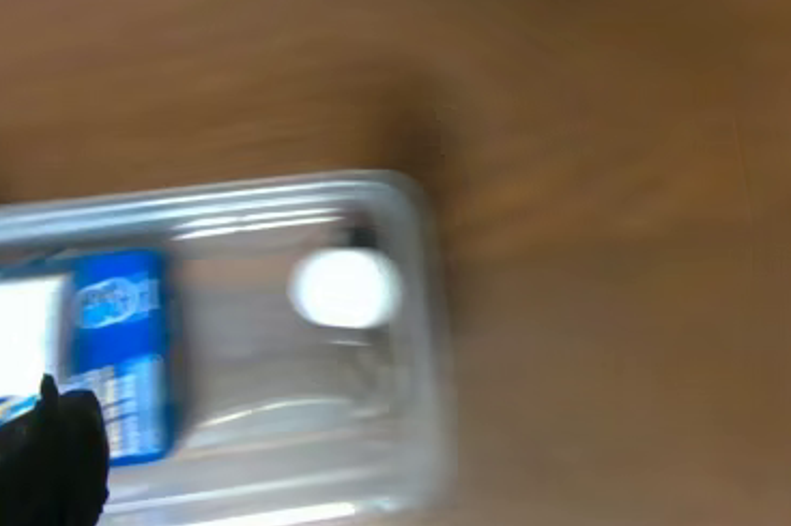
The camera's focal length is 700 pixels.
The container at [407, 376] lies roughly 28.0 cm from the fingertips.
